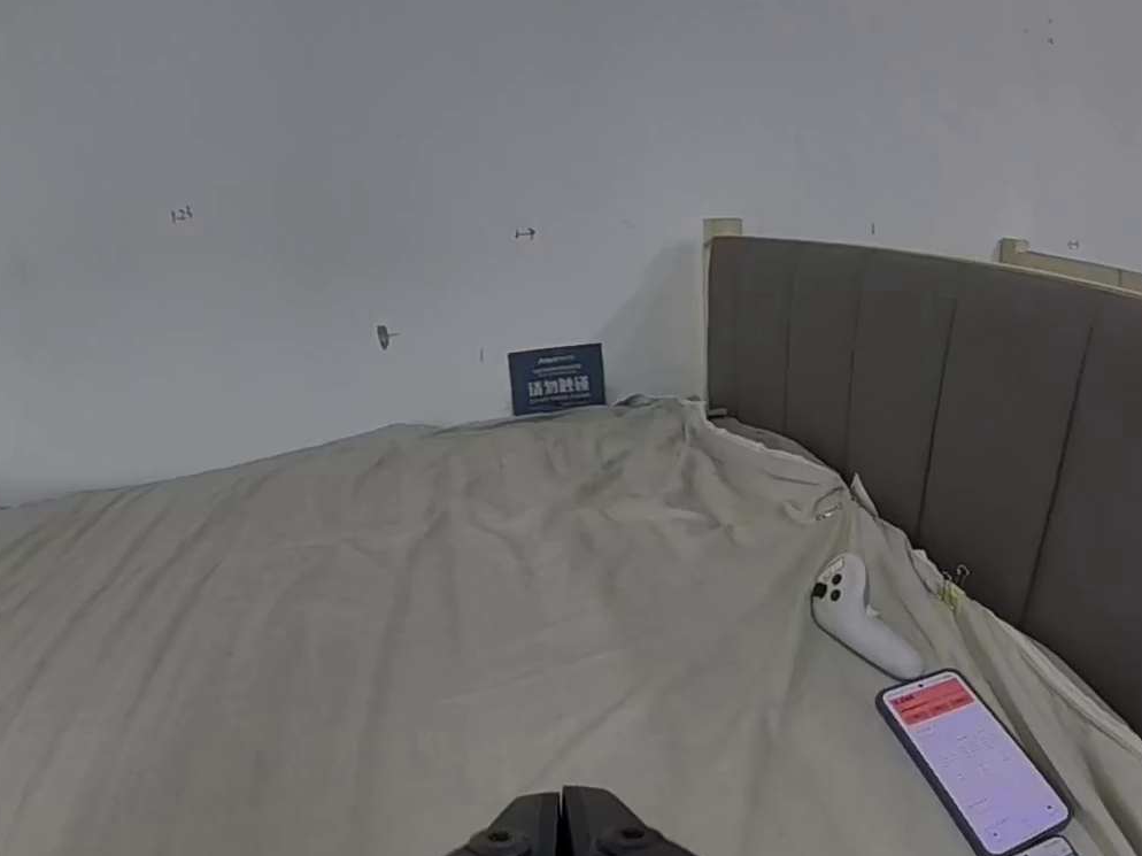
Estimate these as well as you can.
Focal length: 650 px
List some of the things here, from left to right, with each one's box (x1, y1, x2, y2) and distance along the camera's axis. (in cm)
1. dark blue sign: [509, 344, 607, 415]; 121.5 cm
2. white VR controller: [811, 554, 927, 681]; 51.3 cm

